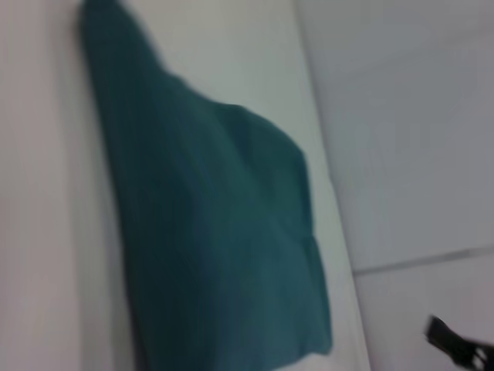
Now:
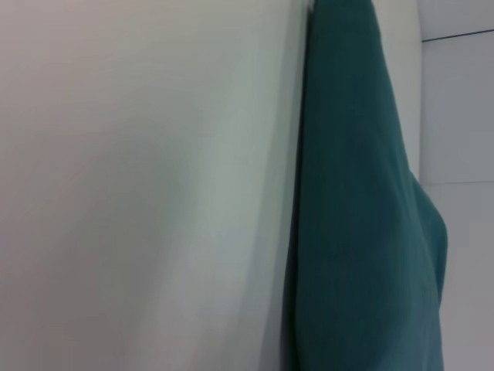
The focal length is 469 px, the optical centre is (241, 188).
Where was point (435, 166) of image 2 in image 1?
[325, 70]
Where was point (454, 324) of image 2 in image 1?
[369, 211]
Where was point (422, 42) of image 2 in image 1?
out of view
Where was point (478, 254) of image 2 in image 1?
[377, 143]
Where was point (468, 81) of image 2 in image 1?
out of view
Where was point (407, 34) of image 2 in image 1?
out of view
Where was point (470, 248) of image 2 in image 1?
[369, 139]
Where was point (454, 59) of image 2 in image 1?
out of view
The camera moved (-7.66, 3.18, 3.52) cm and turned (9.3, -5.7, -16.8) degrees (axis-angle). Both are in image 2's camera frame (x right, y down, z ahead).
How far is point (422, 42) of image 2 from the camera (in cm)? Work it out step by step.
In image 1: out of view, so can't triangulate
Depth by eye ≈ 112.5 cm
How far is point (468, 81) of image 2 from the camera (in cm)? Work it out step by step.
In image 1: out of view, so can't triangulate
Depth by eye ≈ 102.7 cm
